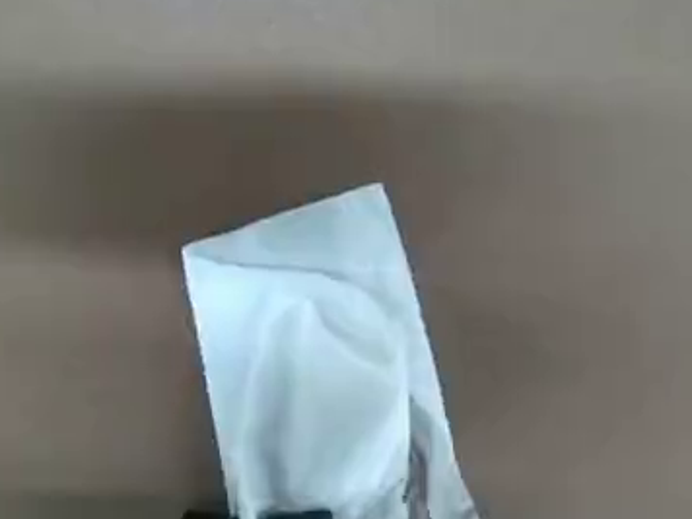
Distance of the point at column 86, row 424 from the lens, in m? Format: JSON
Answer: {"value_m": 0.159}
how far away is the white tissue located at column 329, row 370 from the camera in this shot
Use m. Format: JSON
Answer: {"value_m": 0.153}
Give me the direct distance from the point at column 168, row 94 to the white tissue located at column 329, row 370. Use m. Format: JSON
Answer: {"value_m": 0.063}
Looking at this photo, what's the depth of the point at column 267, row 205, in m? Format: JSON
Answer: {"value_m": 0.148}
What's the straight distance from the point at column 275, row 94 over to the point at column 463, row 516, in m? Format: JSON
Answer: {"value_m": 0.102}
